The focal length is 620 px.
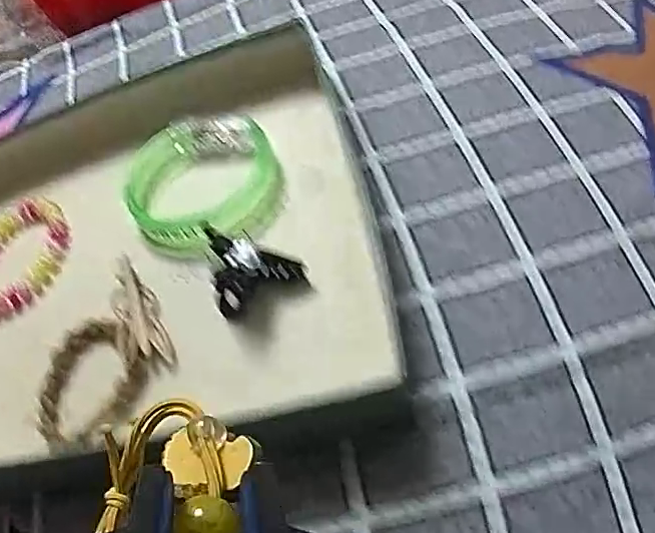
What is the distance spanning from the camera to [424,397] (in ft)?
0.694

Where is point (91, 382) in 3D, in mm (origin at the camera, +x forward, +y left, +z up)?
(242, 99, -48)

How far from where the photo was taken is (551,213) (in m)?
0.244

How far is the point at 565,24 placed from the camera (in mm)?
313

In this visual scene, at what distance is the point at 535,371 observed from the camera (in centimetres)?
20.8

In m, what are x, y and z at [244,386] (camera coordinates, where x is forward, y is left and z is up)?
(0.227, 0.031, -0.045)

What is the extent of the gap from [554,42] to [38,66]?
37.0cm

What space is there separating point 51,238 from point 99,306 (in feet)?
0.195

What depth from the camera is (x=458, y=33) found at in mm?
326

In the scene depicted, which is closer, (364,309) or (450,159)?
(364,309)

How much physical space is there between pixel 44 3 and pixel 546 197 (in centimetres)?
71.8

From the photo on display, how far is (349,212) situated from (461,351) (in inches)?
3.16

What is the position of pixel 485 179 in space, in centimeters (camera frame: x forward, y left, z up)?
(26.2, -6.9, 3.8)

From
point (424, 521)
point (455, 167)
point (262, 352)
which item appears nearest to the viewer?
point (424, 521)

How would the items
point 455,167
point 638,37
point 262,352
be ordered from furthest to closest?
point 638,37 > point 455,167 > point 262,352

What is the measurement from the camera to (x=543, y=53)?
30.2 cm

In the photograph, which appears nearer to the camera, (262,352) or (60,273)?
(262,352)

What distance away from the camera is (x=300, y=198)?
27.6 centimetres

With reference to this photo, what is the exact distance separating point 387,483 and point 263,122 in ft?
0.635

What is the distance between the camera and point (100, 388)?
24.0 cm

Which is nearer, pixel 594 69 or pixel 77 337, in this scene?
pixel 77 337

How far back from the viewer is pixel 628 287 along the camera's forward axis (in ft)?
0.712

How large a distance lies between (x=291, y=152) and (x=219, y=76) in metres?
0.065
